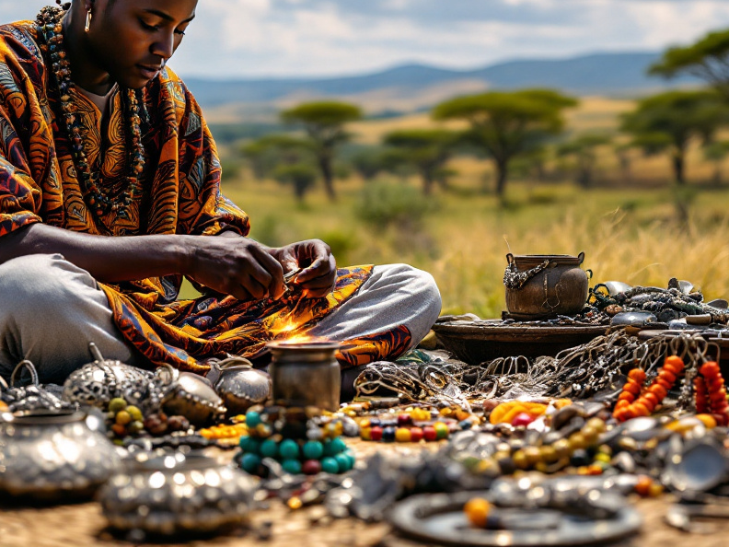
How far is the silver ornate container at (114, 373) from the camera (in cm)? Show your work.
Endpoints: (74, 371), (141, 404)
True span ~ 22.8 cm
Span in pixels = sqrt((141 - 74)**2 + (404 - 371)**2) = 75 px
Focal length ~ 1080 px
Depth = focal length * true span / span in pixels = 1080 * 22.8 / 75 = 328.3 cm
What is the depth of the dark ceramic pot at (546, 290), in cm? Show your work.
Endpoints: (504, 284), (588, 284)
True span ~ 36.0 cm
Span in pixels = 588 - 504 = 84 px
Depth = focal length * true span / span in pixels = 1080 * 36.0 / 84 = 462.9 cm
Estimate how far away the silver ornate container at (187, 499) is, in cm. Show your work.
Endpoints: (100, 503), (256, 484)
True span ~ 31.7 cm
Span in pixels = sqrt((256 - 100)**2 + (503 - 484)**2) = 157 px
Depth = focal length * true span / span in pixels = 1080 * 31.7 / 157 = 218.1 cm
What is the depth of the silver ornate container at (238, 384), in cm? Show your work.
Endpoints: (207, 376), (269, 376)
True span ~ 20.5 cm
Span in pixels = 269 - 207 = 62 px
Depth = focal length * true span / span in pixels = 1080 * 20.5 / 62 = 357.1 cm
